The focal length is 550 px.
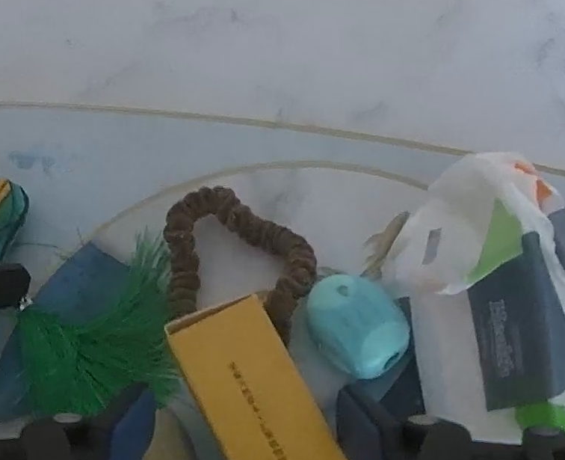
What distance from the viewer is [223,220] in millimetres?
234

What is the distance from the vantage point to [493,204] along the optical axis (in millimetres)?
173

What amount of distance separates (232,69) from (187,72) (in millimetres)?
26

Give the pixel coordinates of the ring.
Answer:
(238, 248)

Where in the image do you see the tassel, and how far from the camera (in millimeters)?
[104, 345], 215 millimeters

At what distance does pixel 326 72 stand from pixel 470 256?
15.8cm

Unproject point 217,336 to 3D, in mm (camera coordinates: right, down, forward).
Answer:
(-19, 32, 164)

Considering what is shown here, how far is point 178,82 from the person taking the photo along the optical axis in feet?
1.006

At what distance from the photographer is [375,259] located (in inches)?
8.98

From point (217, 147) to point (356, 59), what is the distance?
0.096m

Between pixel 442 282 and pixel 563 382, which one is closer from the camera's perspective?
pixel 563 382

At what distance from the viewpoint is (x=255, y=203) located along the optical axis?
0.825 ft

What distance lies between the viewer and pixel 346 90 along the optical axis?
0.288 metres

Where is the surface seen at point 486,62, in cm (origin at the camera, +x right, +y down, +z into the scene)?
(11.6, -9.6, 29.4)

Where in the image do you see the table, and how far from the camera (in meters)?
[335,3], 0.336 meters

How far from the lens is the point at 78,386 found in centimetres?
20.5

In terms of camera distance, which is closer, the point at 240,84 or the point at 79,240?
the point at 79,240

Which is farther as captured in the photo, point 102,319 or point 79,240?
point 79,240

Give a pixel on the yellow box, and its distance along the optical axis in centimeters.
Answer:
[260,414], 15.3 centimeters

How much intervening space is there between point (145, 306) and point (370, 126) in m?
0.138

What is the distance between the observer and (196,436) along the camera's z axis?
0.623 ft
